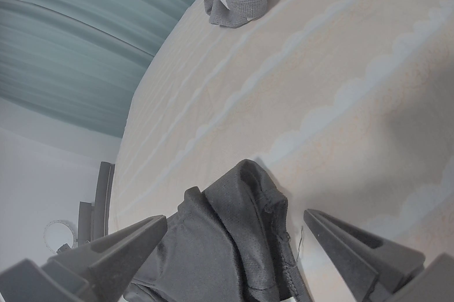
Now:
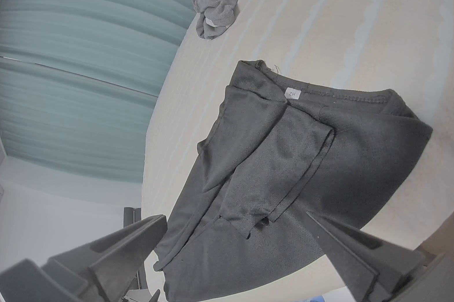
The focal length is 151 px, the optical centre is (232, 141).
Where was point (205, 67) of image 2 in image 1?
[197, 75]
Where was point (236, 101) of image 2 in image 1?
[212, 239]
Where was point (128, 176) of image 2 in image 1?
[111, 129]
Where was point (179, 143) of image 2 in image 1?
[146, 166]
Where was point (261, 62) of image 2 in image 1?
[283, 199]
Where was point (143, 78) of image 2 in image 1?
[142, 32]
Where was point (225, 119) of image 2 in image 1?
[192, 238]
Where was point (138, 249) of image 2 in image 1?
on the gripper
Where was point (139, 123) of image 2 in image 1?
[129, 80]
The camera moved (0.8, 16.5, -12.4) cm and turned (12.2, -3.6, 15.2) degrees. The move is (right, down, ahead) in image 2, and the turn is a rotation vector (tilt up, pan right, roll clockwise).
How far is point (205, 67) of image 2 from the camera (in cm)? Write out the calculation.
In image 1: (197, 75)
Lens distortion: too large to triangulate
Depth by eye ≈ 39.5 cm
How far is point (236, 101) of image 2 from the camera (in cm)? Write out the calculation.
In image 1: (212, 239)
Lens distortion: too large to triangulate
Depth by eye ≈ 21.8 cm
